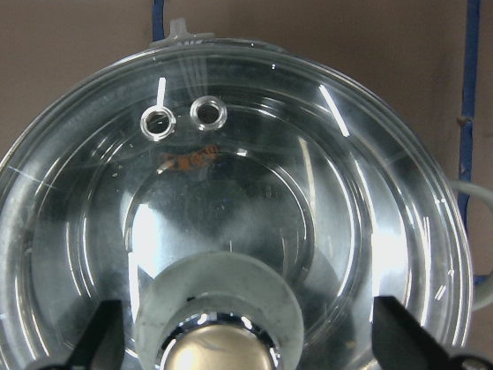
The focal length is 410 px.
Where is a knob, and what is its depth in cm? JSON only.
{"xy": [217, 353], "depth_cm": 13.8}
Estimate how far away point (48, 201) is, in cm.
21.1
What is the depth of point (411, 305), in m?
0.215
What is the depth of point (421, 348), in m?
0.110
